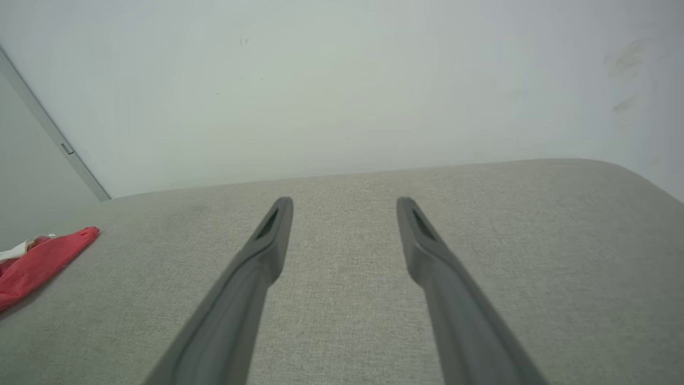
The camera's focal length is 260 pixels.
Input: Of the two, pixel x=295, y=337 and pixel x=78, y=141, which is closest to the camera?
Output: Pixel x=295, y=337, by the look of it.
Input: What's the distance from my viewpoint to pixel x=172, y=297 (m)? Roughly is fine.
Output: It's roughly 0.29 meters from the lens.
Input: Verify: pixel x=623, y=318 has smaller depth from the camera than pixel x=86, y=52. Reply YES or NO.
Output: YES
Input: What's nearer the camera in this picture, pixel x=211, y=162 or pixel x=340, y=280?
Output: Pixel x=340, y=280, by the look of it.
